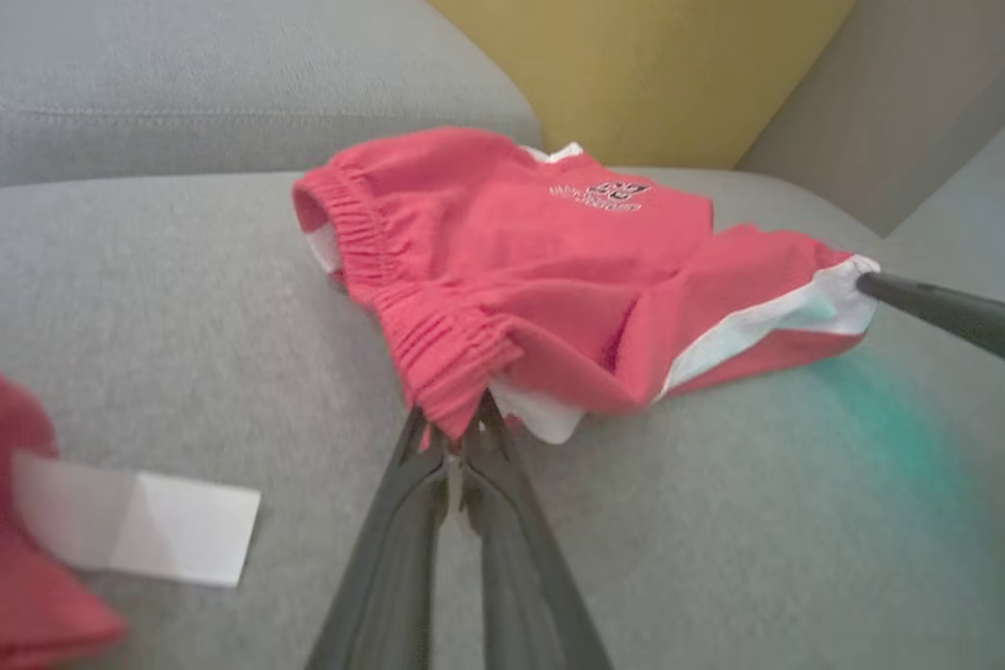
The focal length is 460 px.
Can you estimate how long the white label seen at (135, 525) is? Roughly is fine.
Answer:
2 in.
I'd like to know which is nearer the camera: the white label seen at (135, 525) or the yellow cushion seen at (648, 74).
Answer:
The white label.
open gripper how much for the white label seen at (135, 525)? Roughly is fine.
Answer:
1 in.
